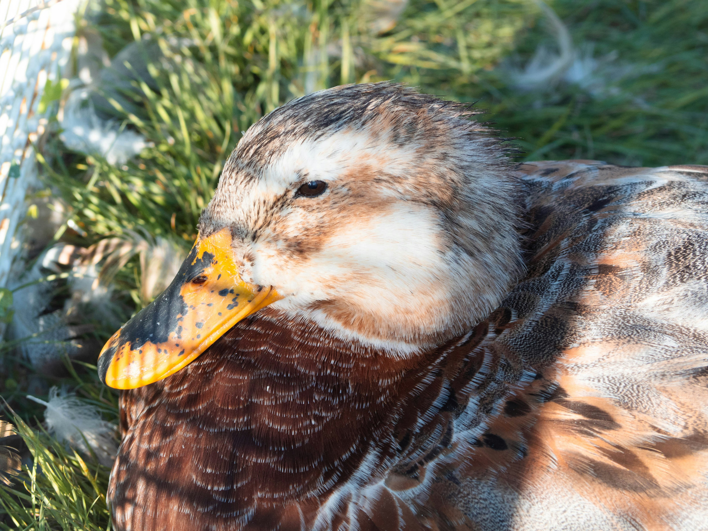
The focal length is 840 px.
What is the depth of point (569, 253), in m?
0.218
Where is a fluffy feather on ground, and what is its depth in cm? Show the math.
Location: (79, 425)
Opposite edges: (28, 394), (115, 454)
Span in the image = sqrt((115 - 28)**2 + (454 - 394)**2) = 106 px
Actual span ~ 3.2 cm
Distance = focal length * actual span / span in the image = 840 * 3.2 / 106 = 25.4 cm
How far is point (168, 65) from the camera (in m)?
0.338
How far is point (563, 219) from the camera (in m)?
0.228
